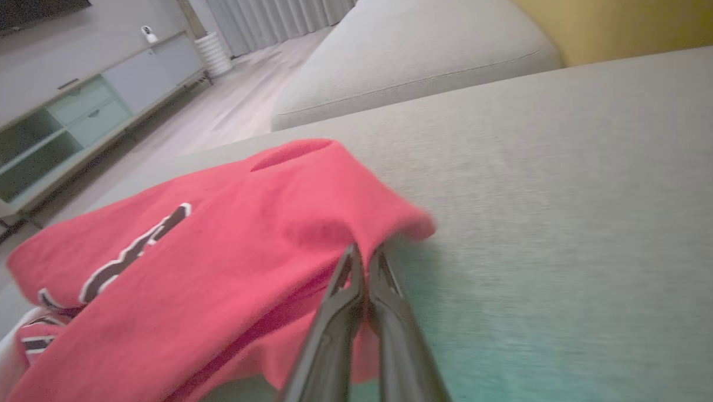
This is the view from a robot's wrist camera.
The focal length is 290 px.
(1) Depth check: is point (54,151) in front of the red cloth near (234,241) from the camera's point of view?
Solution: no
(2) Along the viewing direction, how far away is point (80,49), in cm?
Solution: 220.6 centimetres
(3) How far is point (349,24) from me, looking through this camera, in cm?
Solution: 93.7 centimetres
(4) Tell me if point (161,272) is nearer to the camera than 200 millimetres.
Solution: yes
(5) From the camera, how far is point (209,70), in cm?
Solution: 314.9 centimetres
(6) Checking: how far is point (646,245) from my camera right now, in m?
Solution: 0.128 metres
